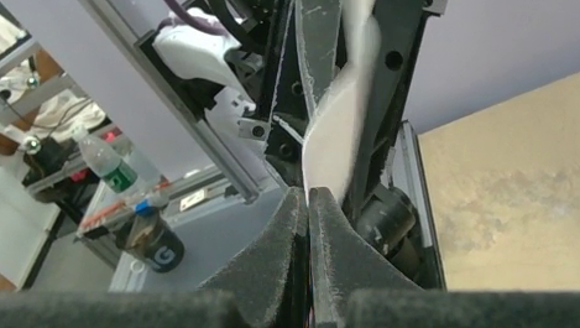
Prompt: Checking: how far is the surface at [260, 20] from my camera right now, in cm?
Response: 31.4 cm

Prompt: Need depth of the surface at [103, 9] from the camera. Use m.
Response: 0.750 m

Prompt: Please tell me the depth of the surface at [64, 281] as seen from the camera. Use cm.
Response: 272.9 cm

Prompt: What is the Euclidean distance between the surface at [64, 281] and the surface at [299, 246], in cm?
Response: 290.9 cm

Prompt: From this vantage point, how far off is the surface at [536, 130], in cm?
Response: 71.9 cm

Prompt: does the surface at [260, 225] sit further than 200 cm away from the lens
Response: no

